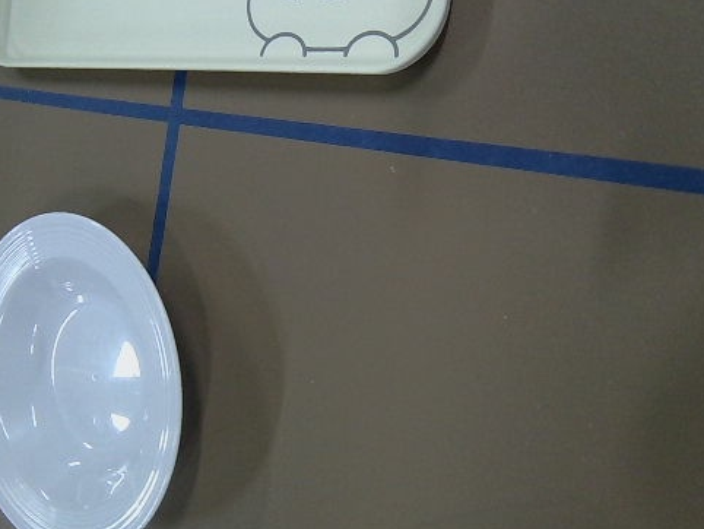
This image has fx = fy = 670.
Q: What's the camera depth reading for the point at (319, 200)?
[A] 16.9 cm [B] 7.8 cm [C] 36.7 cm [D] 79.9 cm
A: [C]
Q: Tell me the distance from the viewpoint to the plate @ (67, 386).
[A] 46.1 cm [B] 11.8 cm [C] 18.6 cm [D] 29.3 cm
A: [A]
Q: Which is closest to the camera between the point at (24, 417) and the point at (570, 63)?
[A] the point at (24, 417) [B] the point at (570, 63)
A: [B]
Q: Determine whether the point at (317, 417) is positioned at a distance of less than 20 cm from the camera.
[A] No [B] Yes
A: [A]
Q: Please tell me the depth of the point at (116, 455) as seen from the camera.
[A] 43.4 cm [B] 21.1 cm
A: [A]
